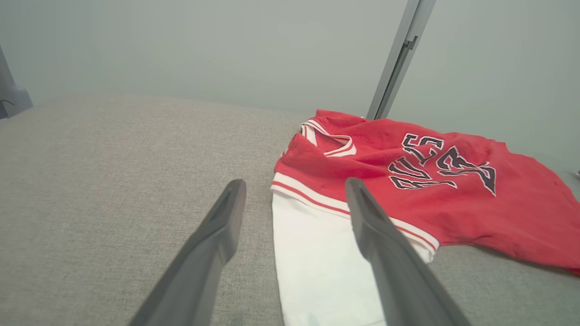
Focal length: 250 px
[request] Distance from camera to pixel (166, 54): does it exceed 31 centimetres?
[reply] Yep.
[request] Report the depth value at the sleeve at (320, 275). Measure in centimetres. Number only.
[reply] 19
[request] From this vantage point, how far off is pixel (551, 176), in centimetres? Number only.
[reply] 35
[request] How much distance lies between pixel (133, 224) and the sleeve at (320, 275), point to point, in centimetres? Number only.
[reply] 15
